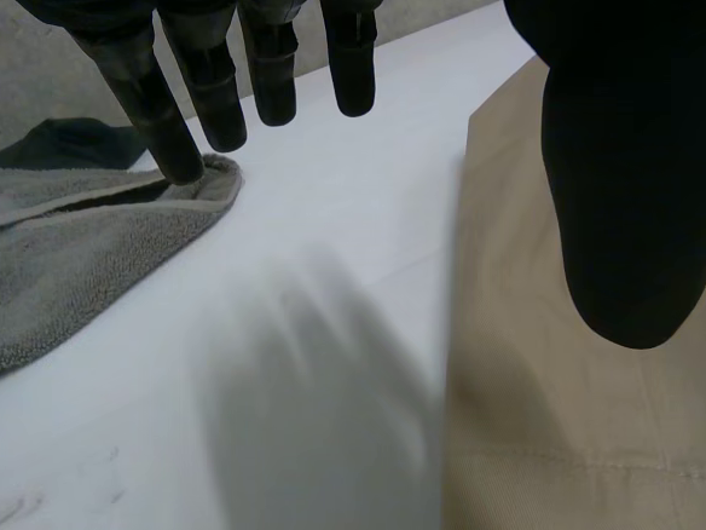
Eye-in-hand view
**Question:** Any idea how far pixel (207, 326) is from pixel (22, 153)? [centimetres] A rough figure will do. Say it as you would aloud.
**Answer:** Forty-four centimetres

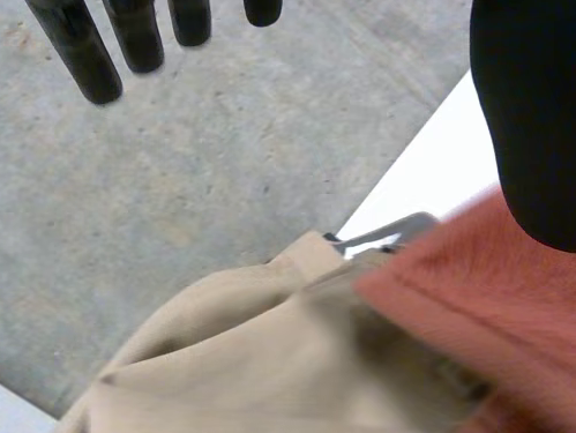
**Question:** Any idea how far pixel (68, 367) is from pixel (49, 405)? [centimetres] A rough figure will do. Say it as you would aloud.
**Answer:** Five centimetres

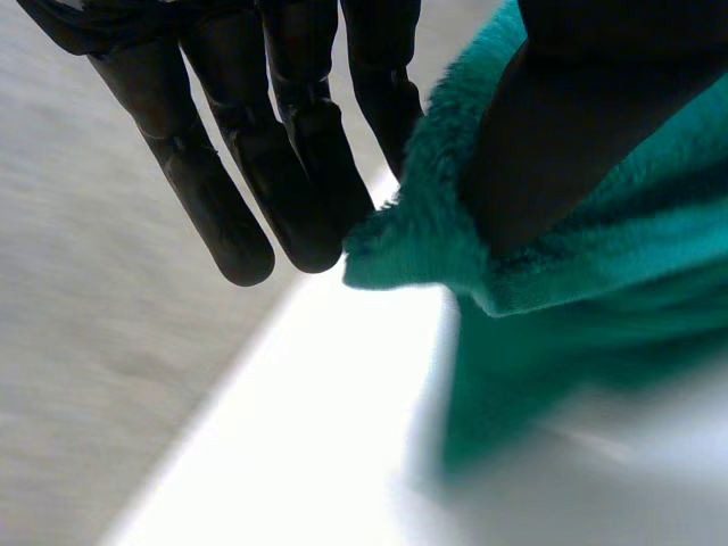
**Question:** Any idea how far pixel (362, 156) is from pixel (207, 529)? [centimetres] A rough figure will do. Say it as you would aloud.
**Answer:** Sixty-six centimetres

